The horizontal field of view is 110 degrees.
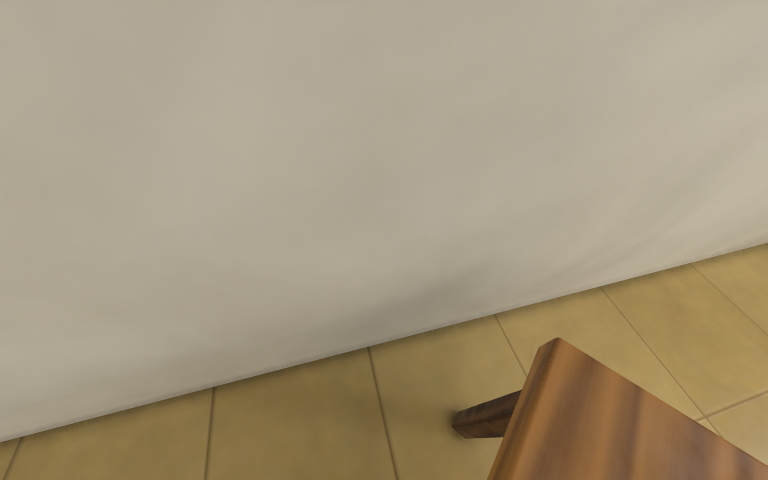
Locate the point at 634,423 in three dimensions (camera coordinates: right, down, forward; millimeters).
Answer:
(257, 189, 277)

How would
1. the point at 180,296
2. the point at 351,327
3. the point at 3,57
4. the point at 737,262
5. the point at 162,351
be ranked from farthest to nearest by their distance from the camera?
the point at 737,262 > the point at 351,327 > the point at 162,351 > the point at 180,296 > the point at 3,57

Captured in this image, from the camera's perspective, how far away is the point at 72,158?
7.92 inches

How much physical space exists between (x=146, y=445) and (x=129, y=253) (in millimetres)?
660

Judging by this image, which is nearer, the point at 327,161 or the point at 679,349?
the point at 327,161

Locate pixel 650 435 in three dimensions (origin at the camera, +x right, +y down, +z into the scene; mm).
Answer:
(268, 197, 272)

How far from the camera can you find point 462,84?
9.22 inches

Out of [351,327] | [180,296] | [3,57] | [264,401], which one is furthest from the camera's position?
[264,401]

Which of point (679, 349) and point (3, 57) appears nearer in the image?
point (3, 57)

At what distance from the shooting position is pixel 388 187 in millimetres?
308

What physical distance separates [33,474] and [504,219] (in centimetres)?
113.5

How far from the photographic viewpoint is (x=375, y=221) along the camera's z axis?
1.150 ft

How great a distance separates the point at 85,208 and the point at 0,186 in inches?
1.77

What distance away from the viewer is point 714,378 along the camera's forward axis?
786 millimetres

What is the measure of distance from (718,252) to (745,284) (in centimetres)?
13.3

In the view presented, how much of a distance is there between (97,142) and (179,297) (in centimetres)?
24.0

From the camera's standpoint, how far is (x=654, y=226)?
627mm

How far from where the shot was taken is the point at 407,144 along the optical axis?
0.27m

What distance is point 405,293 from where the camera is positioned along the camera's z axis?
560 mm

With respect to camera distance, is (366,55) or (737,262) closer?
(366,55)

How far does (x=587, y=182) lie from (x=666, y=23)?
20.7 centimetres

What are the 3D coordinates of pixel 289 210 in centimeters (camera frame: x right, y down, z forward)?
(-10.4, -3.2, 29.7)

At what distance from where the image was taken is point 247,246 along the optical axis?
1.067 feet
